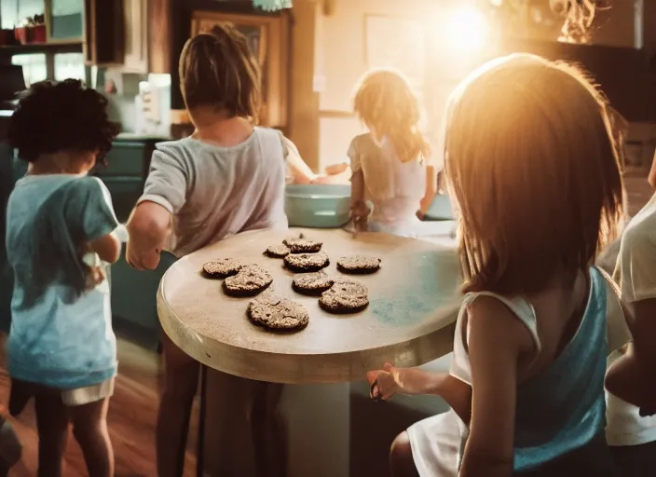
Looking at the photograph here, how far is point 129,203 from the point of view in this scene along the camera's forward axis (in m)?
1.05

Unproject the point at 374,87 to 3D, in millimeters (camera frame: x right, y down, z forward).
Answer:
(110, -360, 1383)

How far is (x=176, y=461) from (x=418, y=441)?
556 millimetres

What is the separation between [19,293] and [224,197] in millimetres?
401

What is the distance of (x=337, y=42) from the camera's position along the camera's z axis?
138 centimetres

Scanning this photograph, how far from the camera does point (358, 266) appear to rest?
99 cm

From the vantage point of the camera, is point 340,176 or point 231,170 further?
point 340,176

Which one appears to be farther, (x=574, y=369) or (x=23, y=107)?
(x=23, y=107)

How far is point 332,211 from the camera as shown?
53.1 inches

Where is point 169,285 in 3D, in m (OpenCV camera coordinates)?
(-0.25, 0.07, 0.91)

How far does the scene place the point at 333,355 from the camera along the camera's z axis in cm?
70

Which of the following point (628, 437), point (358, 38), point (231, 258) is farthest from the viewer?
point (358, 38)

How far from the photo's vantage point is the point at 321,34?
130cm

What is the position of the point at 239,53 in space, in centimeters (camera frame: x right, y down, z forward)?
(-16, -34, 107)

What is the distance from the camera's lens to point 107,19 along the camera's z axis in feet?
3.64

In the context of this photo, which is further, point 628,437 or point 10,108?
point 10,108

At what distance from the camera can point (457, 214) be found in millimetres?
646

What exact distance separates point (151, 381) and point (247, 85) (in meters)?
0.59

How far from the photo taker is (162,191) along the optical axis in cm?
100

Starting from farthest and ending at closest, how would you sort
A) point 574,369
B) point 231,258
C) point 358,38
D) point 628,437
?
1. point 358,38
2. point 231,258
3. point 628,437
4. point 574,369

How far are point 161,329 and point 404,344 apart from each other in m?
0.54

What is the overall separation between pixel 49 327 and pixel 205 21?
2.04 feet

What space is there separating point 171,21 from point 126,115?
0.64 ft
